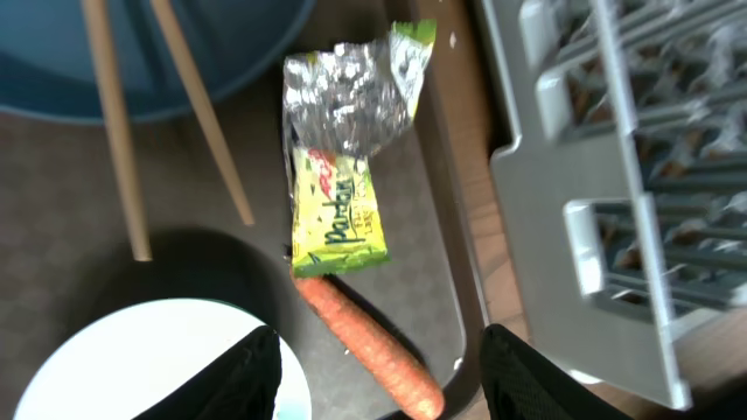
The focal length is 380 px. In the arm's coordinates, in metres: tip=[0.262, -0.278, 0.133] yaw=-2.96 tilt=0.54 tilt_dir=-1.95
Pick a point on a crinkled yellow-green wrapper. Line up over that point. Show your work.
Crinkled yellow-green wrapper: at (339, 232)
Going straight down, the gripper lands at: (307, 268)
Error right in the picture ≈ 0.018 m
Error up in the picture ≈ 0.020 m
Picture right, in the arm's axes = (cos(yaw), sin(yaw)) = (cos(-2.96), sin(-2.96)) = (-0.984, -0.181)
Picture up, in the arm's axes = (-sin(yaw), cos(yaw)) = (0.181, -0.984)
Move = error right × picture right + error up × picture up = 0.018 × (-0.984, -0.181) + 0.020 × (0.181, -0.984) = (-0.014, -0.023) m
Target = tip + move = (0.262, -0.278) + (-0.014, -0.023) = (0.248, -0.301) m
Length of the move = √((-0.014)² + (-0.023)²) = 0.027 m
Lined up to begin with (within 0.02 m)? 0.027 ≥ 0.02, so no
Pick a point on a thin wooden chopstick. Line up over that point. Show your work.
Thin wooden chopstick: at (188, 70)
Going straight down, the gripper lands at: (307, 268)
Error right in the picture ≈ -0.056 m
Error up in the picture ≈ 0.092 m
Picture right, in the arm's axes = (cos(yaw), sin(yaw)) = (cos(-2.96), sin(-2.96)) = (-0.984, -0.181)
Picture up, in the arm's axes = (-sin(yaw), cos(yaw)) = (0.181, -0.984)
Move = error right × picture right + error up × picture up = -0.056 × (-0.984, -0.181) + 0.092 × (0.181, -0.984) = (0.072, -0.080) m
Target = tip + move = (0.262, -0.278) + (0.072, -0.080) = (0.334, -0.358) m
Length of the move = √(0.072² + (-0.080)²) = 0.108 m
Lined up to begin with (within 0.02 m)? 0.108 ≥ 0.02, so no
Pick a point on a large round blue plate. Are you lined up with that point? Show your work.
Large round blue plate: at (239, 30)
Going straight down, the gripper lands at: (307, 268)
Error right in the picture ≈ -0.037 m
Error up in the picture ≈ 0.129 m
Picture right, in the arm's axes = (cos(yaw), sin(yaw)) = (cos(-2.96), sin(-2.96)) = (-0.984, -0.181)
Picture up, in the arm's axes = (-sin(yaw), cos(yaw)) = (0.181, -0.984)
Move = error right × picture right + error up × picture up = -0.037 × (-0.984, -0.181) + 0.129 × (0.181, -0.984) = (0.060, -0.120) m
Target = tip + move = (0.262, -0.278) + (0.060, -0.120) = (0.322, -0.398) m
Length of the move = √(0.060² + (-0.120)²) = 0.134 m
Lined up (within 0.02 m)? 0.134 ≥ 0.02, so no
